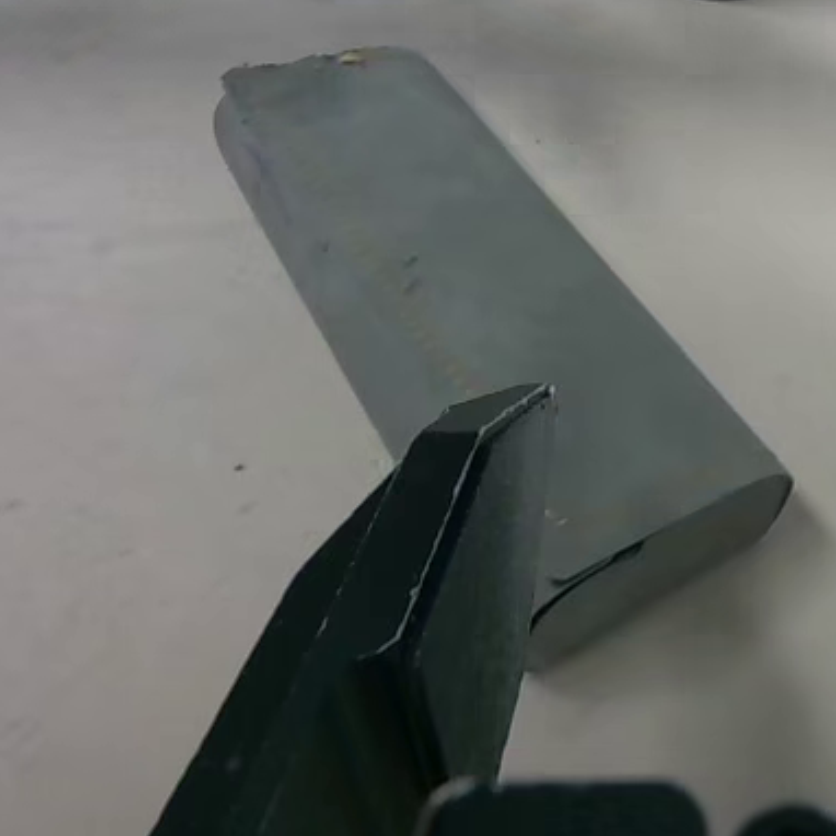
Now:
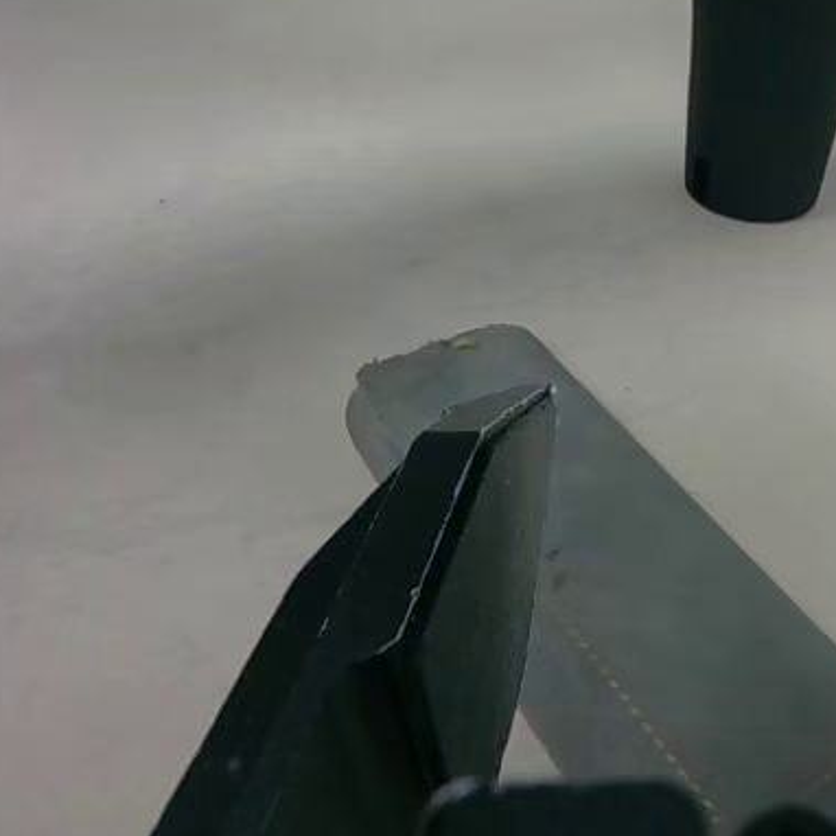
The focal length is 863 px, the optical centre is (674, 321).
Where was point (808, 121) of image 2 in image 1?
out of view
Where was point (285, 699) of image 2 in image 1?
on the gripper
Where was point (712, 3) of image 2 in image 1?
out of view
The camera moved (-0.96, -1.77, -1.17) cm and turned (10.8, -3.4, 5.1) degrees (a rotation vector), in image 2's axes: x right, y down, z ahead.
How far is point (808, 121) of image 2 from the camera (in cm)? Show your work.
Match in image 1: out of view, so can't triangulate
Estimated depth ≈ 27.4 cm
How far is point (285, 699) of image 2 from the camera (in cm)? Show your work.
Match in image 1: it moves with the camera, so can't triangulate
Estimated depth ≈ 5.5 cm
